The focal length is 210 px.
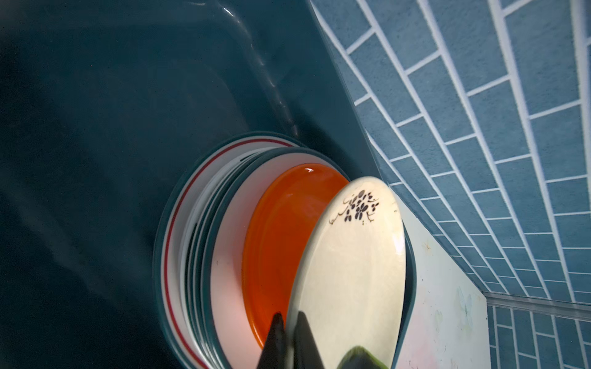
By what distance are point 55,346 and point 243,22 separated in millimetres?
267

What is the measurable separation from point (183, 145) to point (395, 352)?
249 mm

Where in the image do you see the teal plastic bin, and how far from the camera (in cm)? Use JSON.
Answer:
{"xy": [128, 95], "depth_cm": 14.9}

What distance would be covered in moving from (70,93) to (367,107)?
1.020 ft

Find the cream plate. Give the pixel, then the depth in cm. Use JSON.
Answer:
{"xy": [351, 271], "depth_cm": 15.0}

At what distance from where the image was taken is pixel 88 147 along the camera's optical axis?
13.2cm

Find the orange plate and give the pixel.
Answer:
[278,239]

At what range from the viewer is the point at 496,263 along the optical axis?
53.2 cm

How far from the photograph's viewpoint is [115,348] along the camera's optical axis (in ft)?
0.413

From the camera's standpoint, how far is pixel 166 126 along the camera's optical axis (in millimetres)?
161

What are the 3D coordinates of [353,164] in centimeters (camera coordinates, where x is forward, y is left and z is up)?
(22.1, -7.1, 3.7)

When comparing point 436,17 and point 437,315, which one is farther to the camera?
point 437,315

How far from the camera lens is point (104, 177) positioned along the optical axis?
0.444 feet

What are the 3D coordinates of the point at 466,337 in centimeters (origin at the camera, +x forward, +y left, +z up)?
(51.4, -44.8, -31.4)

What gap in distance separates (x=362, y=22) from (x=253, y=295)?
0.271 m

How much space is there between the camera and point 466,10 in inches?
7.44

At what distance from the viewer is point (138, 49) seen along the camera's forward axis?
0.509 feet

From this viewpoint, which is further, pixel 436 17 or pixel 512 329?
pixel 512 329

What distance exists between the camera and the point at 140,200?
0.145 metres

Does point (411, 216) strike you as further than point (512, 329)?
No
